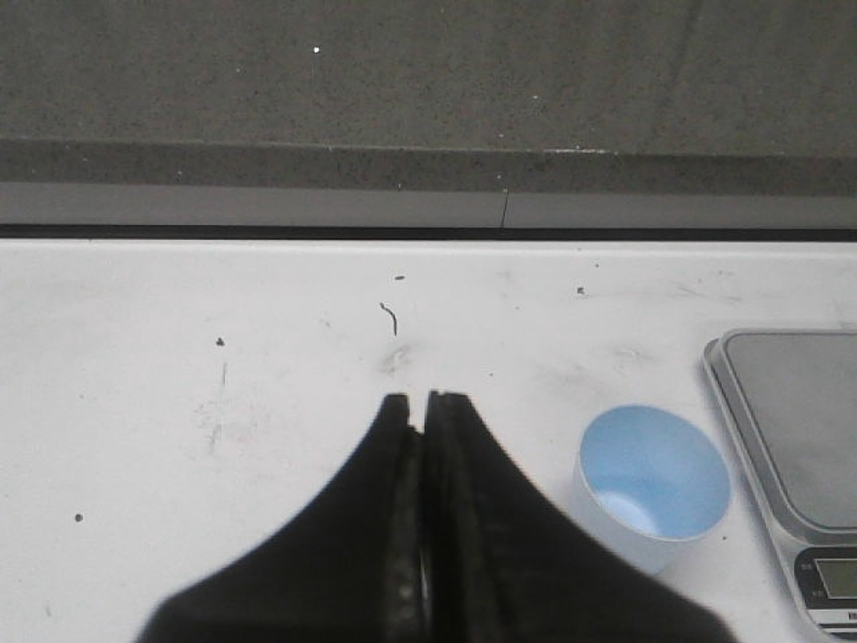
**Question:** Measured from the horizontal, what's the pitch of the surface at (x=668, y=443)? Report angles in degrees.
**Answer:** about 82°

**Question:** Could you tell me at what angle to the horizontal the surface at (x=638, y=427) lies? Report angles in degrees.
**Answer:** about 82°

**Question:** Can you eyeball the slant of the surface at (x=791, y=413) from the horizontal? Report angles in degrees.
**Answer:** about 4°

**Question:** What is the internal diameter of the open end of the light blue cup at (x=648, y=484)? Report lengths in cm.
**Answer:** about 7.0cm

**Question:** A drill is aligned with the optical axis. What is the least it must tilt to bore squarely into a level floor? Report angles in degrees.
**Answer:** about 42°

